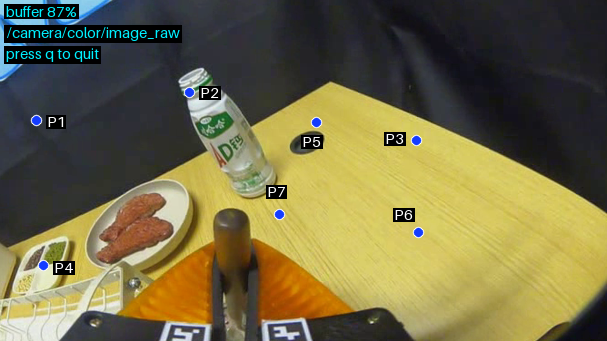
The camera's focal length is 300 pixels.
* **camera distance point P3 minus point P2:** 8.1 centimeters.
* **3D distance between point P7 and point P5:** 23.1 centimeters.
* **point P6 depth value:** 26.4 centimeters.
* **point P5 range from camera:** 51.9 centimeters.
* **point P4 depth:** 36.4 centimeters.
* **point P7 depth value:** 35.8 centimeters.
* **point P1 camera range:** 40.9 centimeters.
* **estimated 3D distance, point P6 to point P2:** 28.6 centimeters.
